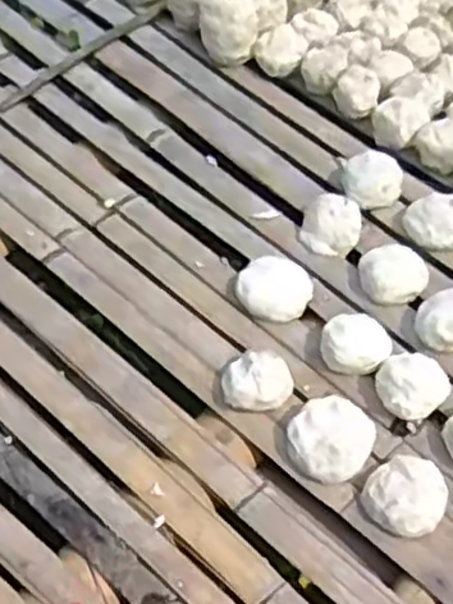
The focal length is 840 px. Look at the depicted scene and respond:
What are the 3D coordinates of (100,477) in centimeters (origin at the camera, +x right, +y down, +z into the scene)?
(-13.0, 18.1, 85.9)

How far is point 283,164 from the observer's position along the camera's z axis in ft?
3.827

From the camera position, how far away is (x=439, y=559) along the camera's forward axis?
816mm

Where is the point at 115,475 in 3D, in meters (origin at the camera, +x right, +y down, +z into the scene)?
(-0.114, 0.180, 0.863)

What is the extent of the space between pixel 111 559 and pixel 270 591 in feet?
0.518

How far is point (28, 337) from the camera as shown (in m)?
0.980

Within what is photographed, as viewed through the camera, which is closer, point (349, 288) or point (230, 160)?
point (349, 288)

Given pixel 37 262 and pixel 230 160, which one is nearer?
pixel 37 262

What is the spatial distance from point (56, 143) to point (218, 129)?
0.223m

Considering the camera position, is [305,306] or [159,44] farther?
[159,44]

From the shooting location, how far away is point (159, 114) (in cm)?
122.1

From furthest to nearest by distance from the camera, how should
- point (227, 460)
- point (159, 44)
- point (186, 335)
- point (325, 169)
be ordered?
1. point (159, 44)
2. point (325, 169)
3. point (186, 335)
4. point (227, 460)

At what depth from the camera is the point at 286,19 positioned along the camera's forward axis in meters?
1.316

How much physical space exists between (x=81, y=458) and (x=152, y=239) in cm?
32.1

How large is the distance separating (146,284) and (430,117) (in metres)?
0.463

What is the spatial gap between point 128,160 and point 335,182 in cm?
28.0

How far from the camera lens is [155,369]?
37.53 inches

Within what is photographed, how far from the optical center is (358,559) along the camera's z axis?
816mm

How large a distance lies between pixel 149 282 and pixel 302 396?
0.801 feet

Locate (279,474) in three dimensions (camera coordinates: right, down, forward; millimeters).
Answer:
(56, 183, 882)

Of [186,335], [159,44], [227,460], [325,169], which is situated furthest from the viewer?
[159,44]

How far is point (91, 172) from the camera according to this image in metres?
1.146

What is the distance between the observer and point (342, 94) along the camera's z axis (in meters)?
1.211
